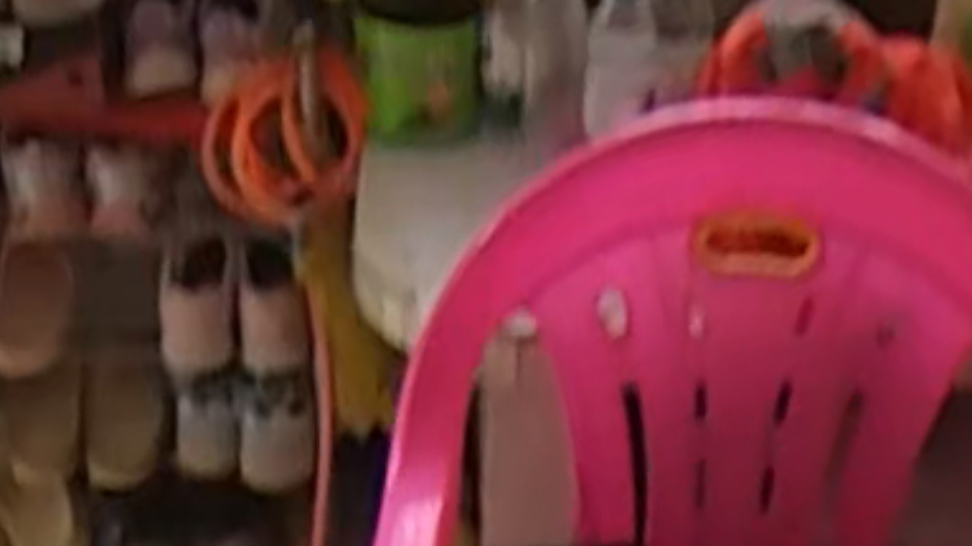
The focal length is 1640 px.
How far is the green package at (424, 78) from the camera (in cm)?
153.6
